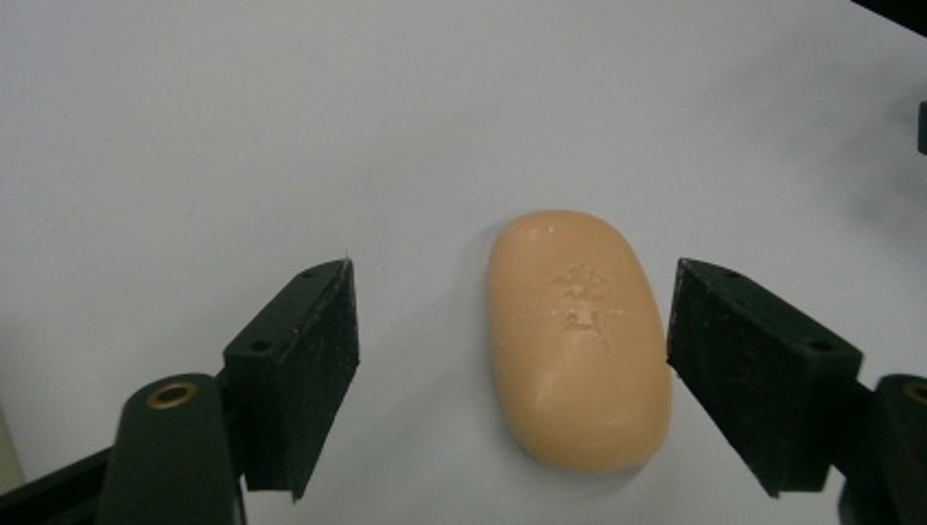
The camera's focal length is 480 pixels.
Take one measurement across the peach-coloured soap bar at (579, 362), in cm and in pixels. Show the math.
Real span ≈ 8.7 cm
Edge pixels: (558, 211), (595, 469)
Span in the image = √((595 - 558)² + (469 - 211)²) = 261 px
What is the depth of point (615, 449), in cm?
13.2
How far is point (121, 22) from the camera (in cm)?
24.3
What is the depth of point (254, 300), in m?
0.169
